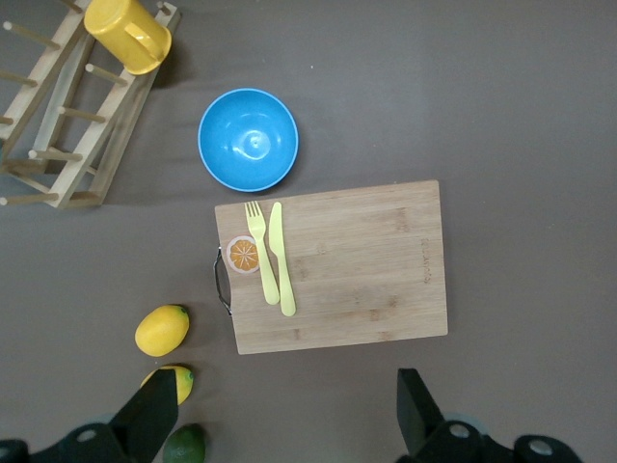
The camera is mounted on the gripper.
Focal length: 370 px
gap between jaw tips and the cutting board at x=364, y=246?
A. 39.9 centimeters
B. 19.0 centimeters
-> A.
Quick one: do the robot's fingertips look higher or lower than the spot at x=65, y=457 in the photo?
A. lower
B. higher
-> B.
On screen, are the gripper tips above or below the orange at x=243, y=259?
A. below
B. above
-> A.
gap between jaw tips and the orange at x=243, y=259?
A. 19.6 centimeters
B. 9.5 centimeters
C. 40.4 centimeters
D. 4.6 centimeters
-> C.
